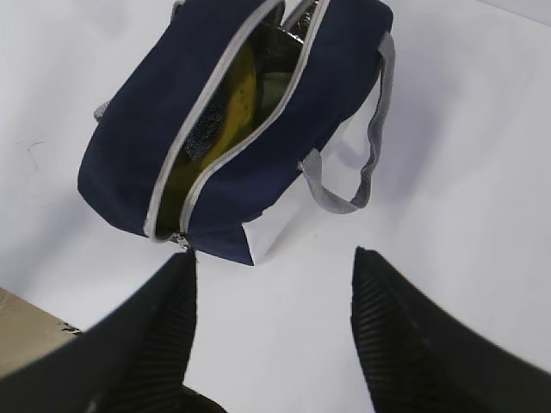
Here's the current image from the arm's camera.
How far ahead along the tool axis is the lunch bag at (147,138) from the TCP in centimeters? Just the number.
18.1
Could you tell me how far to the left or right the lunch bag at (147,138) is from the fingers in centimeters? Just the number. Positive means right.
-8.3
